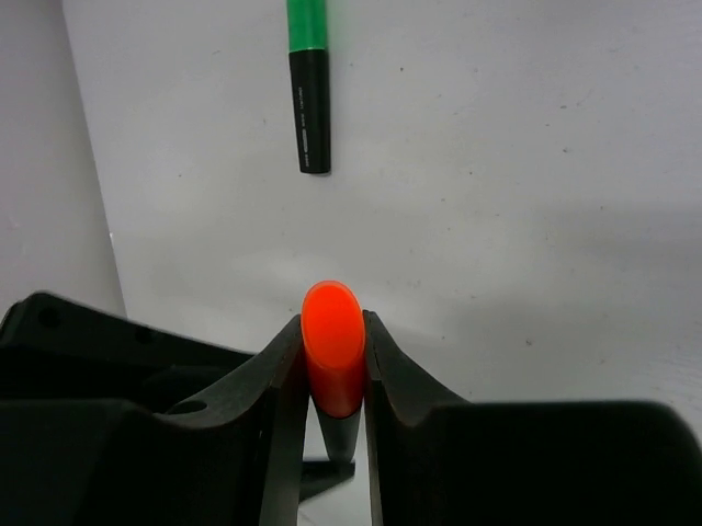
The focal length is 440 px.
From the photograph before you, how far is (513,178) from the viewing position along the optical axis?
0.197 metres

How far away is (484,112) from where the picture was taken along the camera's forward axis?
20.0cm

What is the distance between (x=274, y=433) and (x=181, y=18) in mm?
398

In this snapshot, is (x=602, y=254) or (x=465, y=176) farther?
(x=465, y=176)

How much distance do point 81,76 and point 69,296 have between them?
326 mm

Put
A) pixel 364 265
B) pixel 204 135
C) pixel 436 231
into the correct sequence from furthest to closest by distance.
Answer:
pixel 204 135 → pixel 364 265 → pixel 436 231

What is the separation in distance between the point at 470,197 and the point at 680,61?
0.095 m

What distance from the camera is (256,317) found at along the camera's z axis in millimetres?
397

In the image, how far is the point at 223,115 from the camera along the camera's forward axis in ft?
1.179

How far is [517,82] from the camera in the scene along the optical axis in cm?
18.7

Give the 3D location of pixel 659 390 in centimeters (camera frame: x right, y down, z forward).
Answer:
(12.4, 5.1, 17.4)

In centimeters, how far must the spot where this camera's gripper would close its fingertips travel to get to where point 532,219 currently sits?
10.6

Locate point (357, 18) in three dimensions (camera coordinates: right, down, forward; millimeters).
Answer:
(2, -138, 239)

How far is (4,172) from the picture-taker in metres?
0.603

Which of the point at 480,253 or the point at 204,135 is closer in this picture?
the point at 480,253

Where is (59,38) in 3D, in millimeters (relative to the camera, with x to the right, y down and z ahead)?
(-432, -335, 632)

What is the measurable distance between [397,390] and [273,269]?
28.5cm

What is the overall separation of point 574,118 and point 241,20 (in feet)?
0.823

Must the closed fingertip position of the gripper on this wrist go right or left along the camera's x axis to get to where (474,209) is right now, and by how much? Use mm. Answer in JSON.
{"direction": "right", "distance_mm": 65}

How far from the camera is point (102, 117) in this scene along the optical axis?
22.51 inches

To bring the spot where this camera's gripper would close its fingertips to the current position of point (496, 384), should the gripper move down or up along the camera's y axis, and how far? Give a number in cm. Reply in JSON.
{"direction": "down", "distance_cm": 4.3}

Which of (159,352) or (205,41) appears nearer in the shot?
(159,352)

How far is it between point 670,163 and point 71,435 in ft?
0.622

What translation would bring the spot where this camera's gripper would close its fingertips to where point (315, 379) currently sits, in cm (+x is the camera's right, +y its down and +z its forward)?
(-0.5, 1.2, -3.0)

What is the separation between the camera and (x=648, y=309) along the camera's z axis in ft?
0.559

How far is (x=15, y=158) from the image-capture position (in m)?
0.610

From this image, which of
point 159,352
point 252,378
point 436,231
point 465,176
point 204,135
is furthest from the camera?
point 204,135
